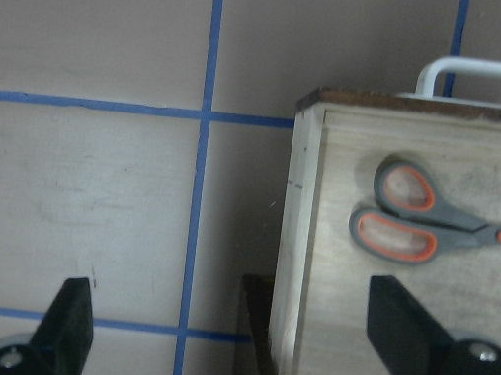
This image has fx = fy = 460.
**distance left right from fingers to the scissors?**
15.4 cm right

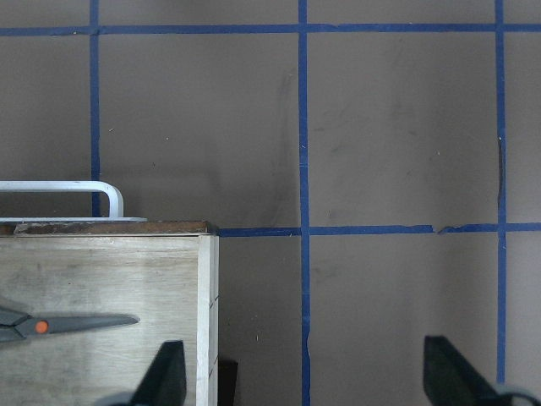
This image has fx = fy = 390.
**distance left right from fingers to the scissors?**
23.2 cm left

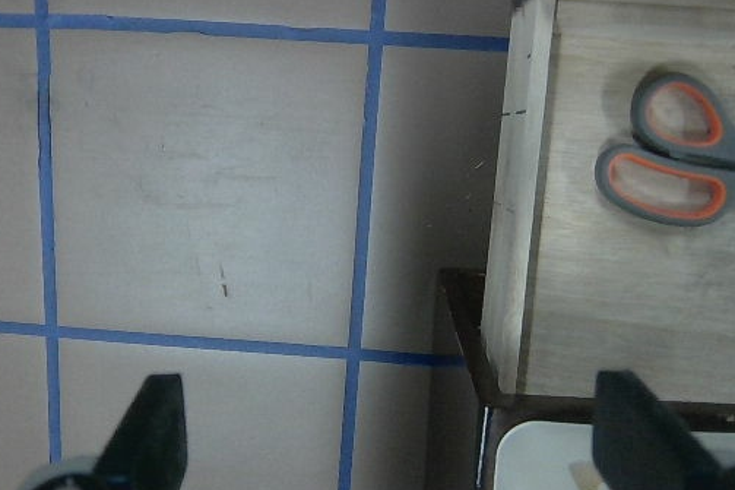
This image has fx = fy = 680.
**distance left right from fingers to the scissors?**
17.4 cm right

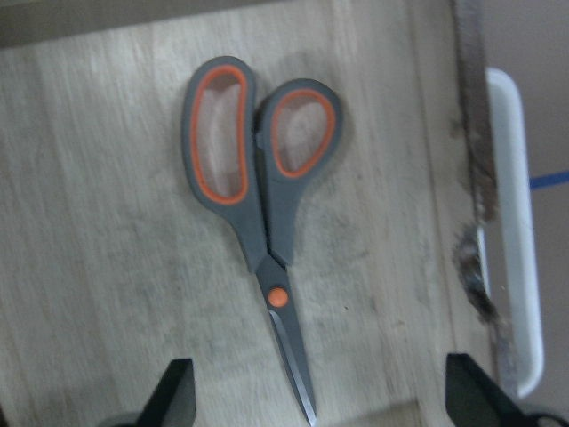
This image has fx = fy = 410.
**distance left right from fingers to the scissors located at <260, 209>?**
2.5 cm left

